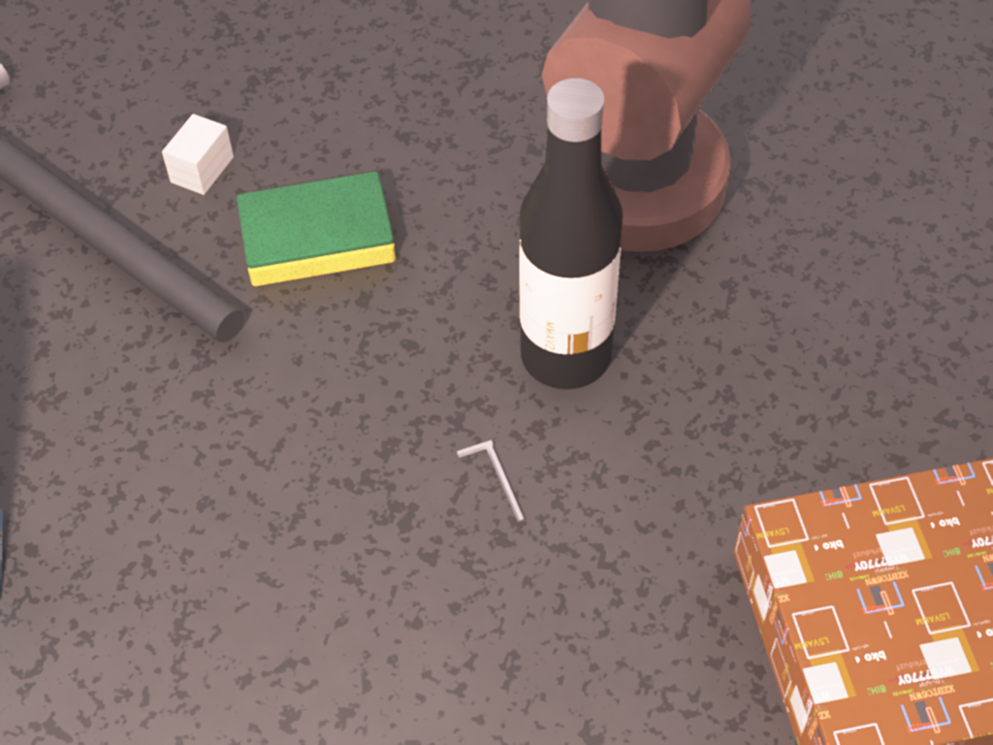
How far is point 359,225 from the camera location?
1.02m

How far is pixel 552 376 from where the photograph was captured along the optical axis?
961 millimetres

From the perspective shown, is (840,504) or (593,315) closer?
(840,504)

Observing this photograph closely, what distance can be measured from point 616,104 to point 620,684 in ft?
1.16

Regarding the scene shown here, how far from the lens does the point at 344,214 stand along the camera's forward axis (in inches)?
40.33

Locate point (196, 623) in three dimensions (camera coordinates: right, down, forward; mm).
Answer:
(-176, 147, 880)

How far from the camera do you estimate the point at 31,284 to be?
3.366 feet

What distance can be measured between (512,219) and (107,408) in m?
0.30

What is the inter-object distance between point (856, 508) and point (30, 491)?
500 mm

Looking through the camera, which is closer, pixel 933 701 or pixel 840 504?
pixel 933 701

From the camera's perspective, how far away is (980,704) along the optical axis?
0.78 meters

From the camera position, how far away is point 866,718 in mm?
780

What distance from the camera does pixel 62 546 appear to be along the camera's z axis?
0.91m

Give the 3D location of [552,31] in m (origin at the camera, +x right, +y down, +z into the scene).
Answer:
(0.043, -0.263, 1.160)

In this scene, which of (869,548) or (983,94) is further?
(983,94)

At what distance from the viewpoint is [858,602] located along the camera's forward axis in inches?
32.19

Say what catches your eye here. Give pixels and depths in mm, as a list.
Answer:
- block [198, 154]: 1048 mm
- sponge [315, 228]: 1018 mm

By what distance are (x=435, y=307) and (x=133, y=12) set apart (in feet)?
1.25
